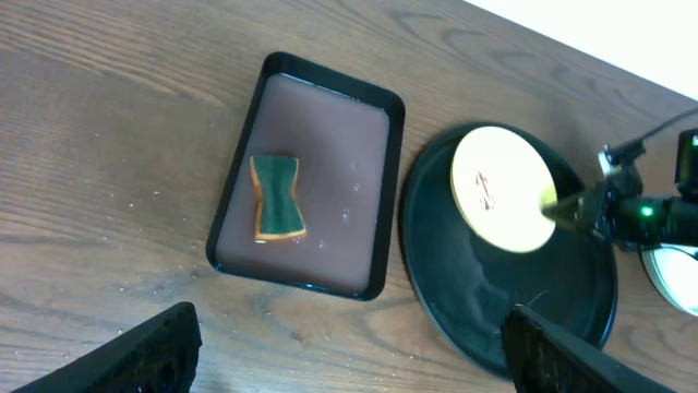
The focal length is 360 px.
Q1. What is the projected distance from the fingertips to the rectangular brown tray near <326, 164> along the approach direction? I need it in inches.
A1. 13.5 in

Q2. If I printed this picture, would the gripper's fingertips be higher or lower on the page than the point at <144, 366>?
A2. higher

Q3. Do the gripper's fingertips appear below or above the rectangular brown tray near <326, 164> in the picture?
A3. below

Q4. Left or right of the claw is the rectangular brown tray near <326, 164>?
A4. left

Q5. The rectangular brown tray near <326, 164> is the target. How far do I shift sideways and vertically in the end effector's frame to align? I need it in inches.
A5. left 1.2 in / down 3.3 in

